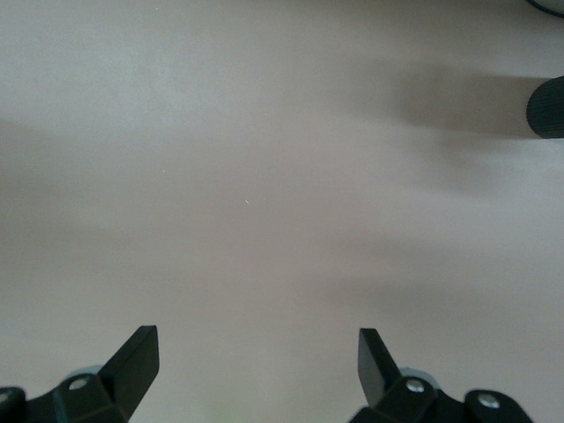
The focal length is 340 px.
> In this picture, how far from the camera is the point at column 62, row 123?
57.6 centimetres.
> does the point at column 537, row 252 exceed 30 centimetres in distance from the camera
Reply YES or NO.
YES.
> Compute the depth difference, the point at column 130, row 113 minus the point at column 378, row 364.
45.4 centimetres.
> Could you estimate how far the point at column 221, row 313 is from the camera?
63.4 centimetres.
